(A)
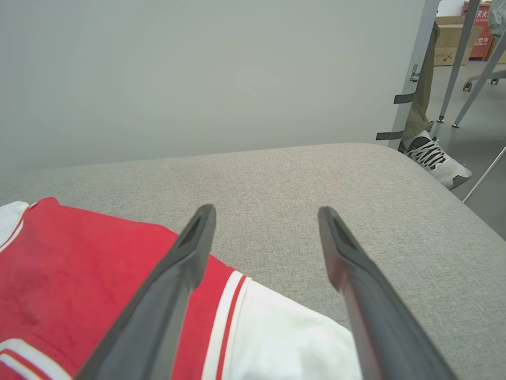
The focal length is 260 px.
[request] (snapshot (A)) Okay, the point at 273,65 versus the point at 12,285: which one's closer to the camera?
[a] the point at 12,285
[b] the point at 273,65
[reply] [a]
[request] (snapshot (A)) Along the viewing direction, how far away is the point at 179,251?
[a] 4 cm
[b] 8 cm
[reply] [b]
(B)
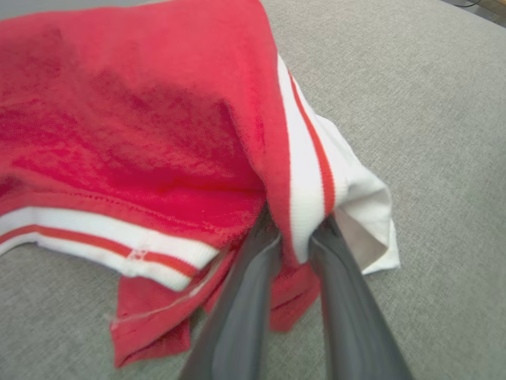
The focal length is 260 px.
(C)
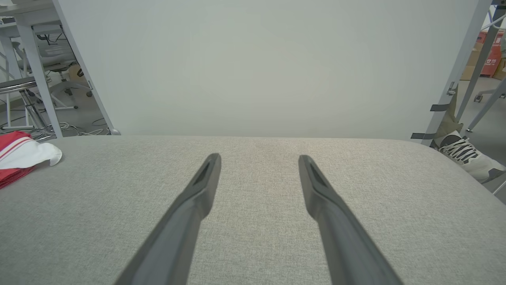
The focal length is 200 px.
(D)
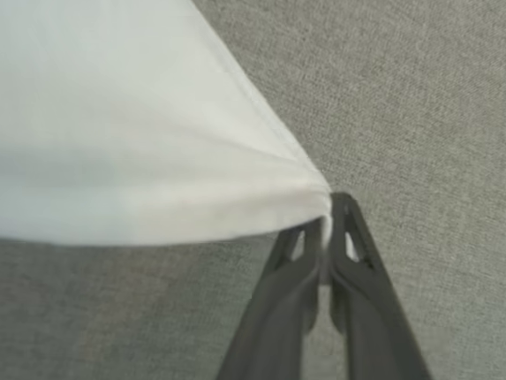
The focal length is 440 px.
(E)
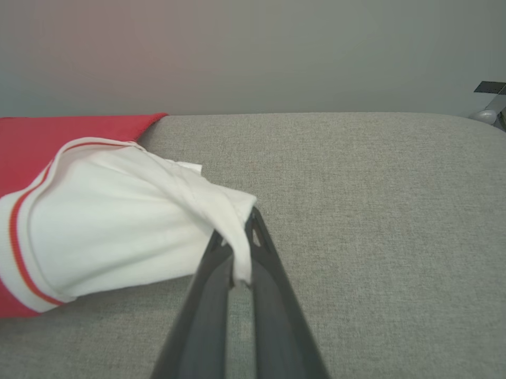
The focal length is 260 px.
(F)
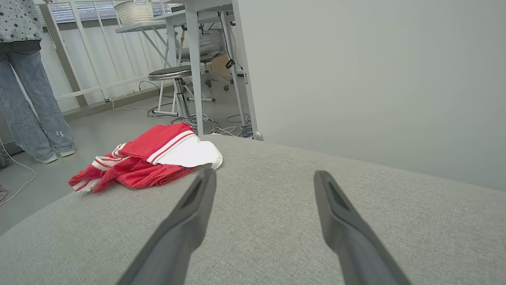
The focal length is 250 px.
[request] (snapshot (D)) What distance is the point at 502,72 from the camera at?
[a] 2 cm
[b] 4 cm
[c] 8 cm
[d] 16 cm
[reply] [d]
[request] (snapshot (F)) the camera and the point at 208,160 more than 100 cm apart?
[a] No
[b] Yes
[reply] [a]
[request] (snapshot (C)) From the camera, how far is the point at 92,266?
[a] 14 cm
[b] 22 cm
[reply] [b]
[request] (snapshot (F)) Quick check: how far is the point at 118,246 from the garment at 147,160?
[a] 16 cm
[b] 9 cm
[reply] [a]
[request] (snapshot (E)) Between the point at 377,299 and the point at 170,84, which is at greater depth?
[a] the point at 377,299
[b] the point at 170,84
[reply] [b]
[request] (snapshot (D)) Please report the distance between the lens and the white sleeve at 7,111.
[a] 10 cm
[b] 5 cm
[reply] [a]
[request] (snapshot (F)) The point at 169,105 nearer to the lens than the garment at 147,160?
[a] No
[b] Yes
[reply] [a]
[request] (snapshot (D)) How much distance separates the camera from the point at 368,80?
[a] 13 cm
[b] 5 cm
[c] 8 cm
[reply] [a]
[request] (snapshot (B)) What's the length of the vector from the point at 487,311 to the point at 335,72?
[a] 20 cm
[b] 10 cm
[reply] [a]
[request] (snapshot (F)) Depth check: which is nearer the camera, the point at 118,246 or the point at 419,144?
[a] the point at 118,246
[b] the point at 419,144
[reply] [a]
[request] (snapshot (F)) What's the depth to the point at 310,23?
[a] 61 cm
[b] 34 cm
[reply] [a]
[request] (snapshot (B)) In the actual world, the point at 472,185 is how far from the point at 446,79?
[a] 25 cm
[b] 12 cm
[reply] [b]
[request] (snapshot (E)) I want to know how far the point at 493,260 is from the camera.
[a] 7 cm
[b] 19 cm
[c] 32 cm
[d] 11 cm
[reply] [b]
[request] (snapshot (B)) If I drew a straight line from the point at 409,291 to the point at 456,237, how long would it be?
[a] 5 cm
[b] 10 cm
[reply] [a]
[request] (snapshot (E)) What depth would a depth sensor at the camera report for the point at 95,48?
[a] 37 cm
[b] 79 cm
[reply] [a]
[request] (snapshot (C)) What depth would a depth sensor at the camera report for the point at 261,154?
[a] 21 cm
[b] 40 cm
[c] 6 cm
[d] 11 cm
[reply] [b]
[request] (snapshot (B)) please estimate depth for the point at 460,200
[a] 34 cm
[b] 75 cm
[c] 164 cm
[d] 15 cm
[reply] [d]
